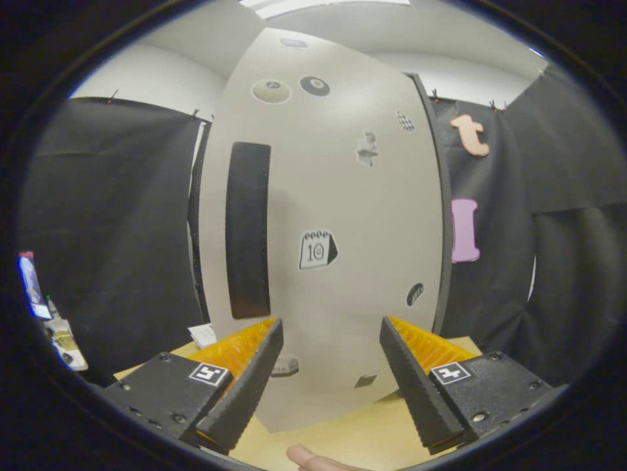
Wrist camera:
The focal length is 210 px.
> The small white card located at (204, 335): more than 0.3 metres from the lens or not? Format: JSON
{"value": true}
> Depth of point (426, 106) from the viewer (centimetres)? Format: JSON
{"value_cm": 31.0}
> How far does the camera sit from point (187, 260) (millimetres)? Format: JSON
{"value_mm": 993}
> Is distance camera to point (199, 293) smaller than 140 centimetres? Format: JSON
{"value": true}
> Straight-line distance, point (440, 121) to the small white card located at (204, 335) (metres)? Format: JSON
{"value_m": 1.416}
